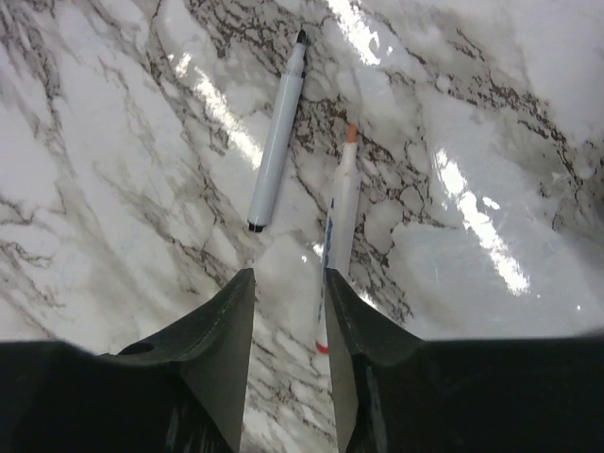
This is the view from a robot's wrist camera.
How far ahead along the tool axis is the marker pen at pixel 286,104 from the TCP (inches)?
2.3
